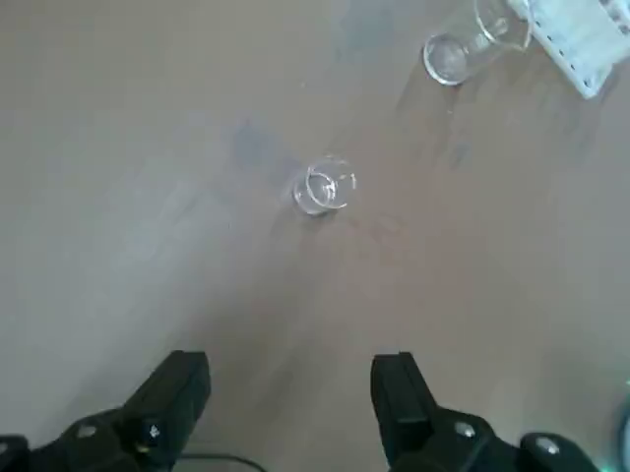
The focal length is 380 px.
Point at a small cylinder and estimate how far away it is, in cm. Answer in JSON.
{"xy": [325, 185], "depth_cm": 41.5}
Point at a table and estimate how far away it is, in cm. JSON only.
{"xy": [149, 198], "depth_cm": 35.6}
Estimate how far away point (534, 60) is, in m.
0.535
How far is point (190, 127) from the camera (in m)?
0.374
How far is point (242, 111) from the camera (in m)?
0.392
